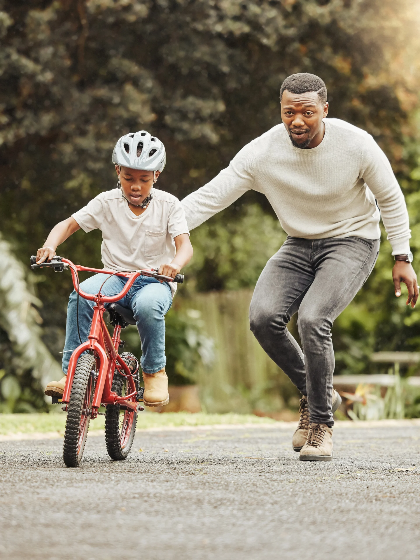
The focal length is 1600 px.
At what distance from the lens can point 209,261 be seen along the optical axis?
101 feet

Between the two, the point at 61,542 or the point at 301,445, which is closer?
the point at 61,542

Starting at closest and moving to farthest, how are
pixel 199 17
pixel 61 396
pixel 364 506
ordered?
pixel 364 506, pixel 61 396, pixel 199 17

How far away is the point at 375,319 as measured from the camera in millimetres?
27234

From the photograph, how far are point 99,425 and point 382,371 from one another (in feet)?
38.2

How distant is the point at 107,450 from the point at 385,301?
17.5 meters

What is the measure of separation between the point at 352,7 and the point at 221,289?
40.7 feet

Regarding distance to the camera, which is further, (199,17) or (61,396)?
(199,17)

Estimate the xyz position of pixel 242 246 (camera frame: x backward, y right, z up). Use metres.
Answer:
(-31.22, 0.63, 0.66)

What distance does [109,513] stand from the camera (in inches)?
220

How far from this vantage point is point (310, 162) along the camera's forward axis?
9.16 metres

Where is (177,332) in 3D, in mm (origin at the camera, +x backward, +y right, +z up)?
(-22656, -460, -739)

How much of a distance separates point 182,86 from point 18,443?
9.40 m

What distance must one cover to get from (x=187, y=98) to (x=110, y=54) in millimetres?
1092

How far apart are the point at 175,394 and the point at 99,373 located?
15.0 m

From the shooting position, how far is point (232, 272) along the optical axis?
32.2 m

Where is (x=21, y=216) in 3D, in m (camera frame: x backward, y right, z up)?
(-21.56, -2.55, 0.86)

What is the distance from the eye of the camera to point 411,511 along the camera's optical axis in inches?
235

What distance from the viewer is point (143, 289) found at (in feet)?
28.8

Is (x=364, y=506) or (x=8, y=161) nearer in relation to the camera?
(x=364, y=506)

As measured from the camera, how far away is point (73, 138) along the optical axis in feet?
63.3

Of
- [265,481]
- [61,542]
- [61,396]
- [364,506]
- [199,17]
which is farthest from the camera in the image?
[199,17]

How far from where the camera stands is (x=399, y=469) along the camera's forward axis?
27.8ft
